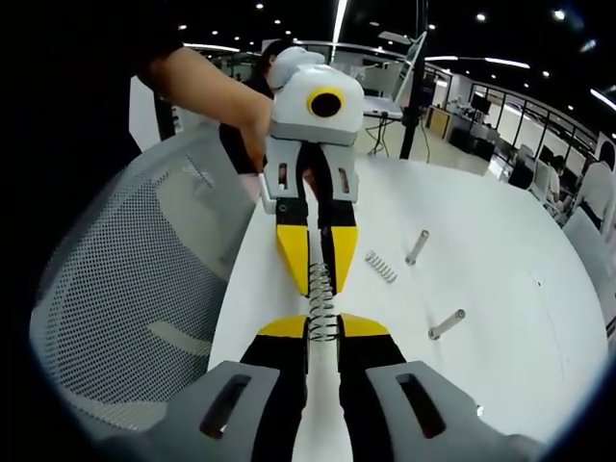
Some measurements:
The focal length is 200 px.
<question>How much distance separates the camera from point [360, 269]? Reply in plain English.</question>
<answer>Point [360, 269] sits about 265 mm away.</answer>
<question>Out of point [438, 150] and point [233, 316], which one is the farther away? Reply in plain English.</question>
<answer>Point [438, 150] is further away.</answer>
<question>How far does point [420, 91] lie from the point of view of this shot? Reply in plain English.</question>
<answer>The camera is 499 mm from point [420, 91].</answer>
<question>Farther one, point [388, 63] or point [158, 244]? Reply in plain English.</question>
<answer>It would be point [388, 63].</answer>
<question>What's the camera depth reading for point [179, 275]? Reply in plain English.</question>
<answer>I'd say 195 mm.</answer>
